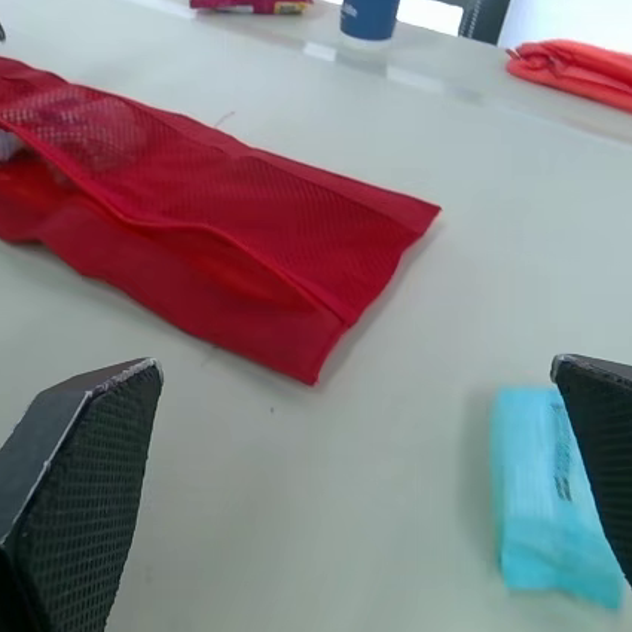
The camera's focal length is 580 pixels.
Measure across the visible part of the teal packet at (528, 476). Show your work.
Actual size ≈ 8.0 cm
Edge pixels: (500, 392), (568, 592)
Size in the image = √((568 − 500)² + (592 − 392)²) = 211 px
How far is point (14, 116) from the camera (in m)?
0.36
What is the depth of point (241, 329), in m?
0.27
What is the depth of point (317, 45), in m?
0.62
